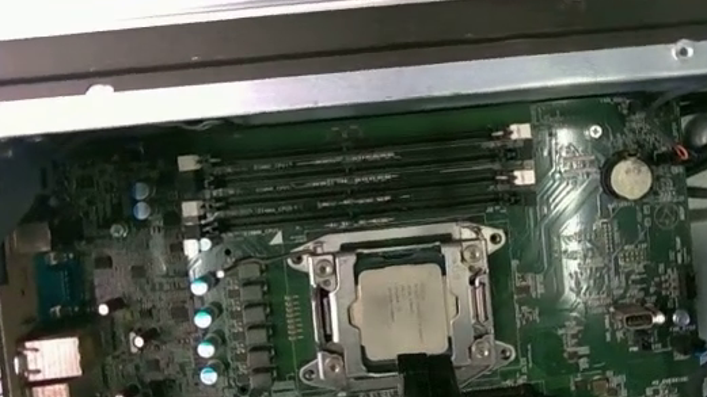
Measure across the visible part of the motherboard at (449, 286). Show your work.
Actual size: about 30.3 cm
Endpoints: (39, 305), (692, 276)
Apparent size = sqrt((692 - 39)^2 + (305 - 276)^2) = 654 px
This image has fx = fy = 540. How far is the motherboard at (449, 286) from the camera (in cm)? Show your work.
Distance from the camera = focal length * actual size / apparent size = 540 * 30.3 / 654 = 25.0 cm
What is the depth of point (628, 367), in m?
0.261
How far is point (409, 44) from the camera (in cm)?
10.4
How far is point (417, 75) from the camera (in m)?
0.104
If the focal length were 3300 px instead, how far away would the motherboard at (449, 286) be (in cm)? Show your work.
Distance from the camera = focal length * actual size / apparent size = 3300 * 30.3 / 654 = 152.9 cm
